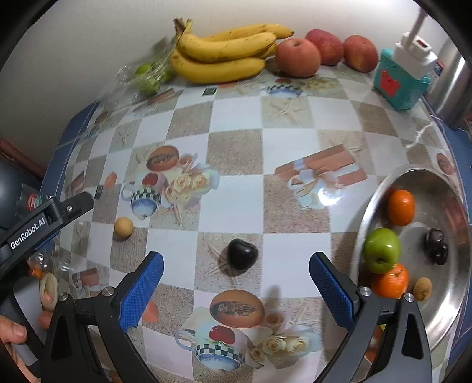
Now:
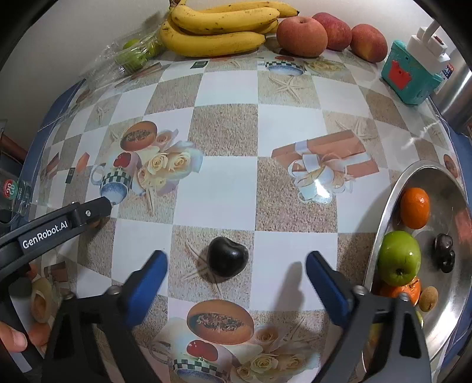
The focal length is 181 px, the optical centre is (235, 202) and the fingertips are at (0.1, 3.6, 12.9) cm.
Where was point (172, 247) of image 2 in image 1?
[198, 250]
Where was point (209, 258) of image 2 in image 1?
[227, 256]
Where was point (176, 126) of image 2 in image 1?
[195, 150]
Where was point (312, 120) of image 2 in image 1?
[308, 139]
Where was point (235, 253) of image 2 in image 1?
[248, 250]
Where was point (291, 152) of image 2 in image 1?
[290, 169]
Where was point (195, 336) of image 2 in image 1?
[216, 322]
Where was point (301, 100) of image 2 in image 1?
[298, 122]
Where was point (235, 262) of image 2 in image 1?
[248, 258]
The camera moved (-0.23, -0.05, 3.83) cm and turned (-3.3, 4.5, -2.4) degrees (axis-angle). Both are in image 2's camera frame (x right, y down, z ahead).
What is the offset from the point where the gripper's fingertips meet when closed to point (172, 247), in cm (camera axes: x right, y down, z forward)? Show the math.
Match in image 1: (198, 250)
Lens distortion: too large to triangulate
Depth ≈ 13.7 cm
Right of the camera ≈ -5.0 cm
Down from the camera ≈ 3.7 cm
Offset = (right, down, depth) − fingertips = (-5.0, 3.7, 13.7) − (0.1, 3.6, 12.9) = (-5.1, 0.1, 0.8) cm
If I closed now, would that point be between the fingertips? no
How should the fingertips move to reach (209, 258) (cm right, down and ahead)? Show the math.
Match in image 1: (227, 256)
Lens distortion: small
With the camera's turn undone = (227, 256) rotated by (3.3, -4.5, 2.4) degrees = (211, 244)
Disparity in y = 244 − 258 = -14 px
Pixels from centre = 244 − 202 = 42 px
Depth = (focal length × move down − pixels from centre × move ahead) / disparity = (181 × (-0.05) − 42 × 3.83) / (-14) = (-9.05 − 160.86) / (-14) = -169.91 / (-14) = 12.1 cm
Right of the camera ≈ -1.8 cm
Down from the camera ≈ 3.9 cm
Offset = (right, down, depth) − fingertips = (-1.8, 3.9, 12.1) − (0.1, 3.6, 12.9) = (-1.9, 0.3, -0.8) cm
If I closed now, would that point be between the fingertips? yes
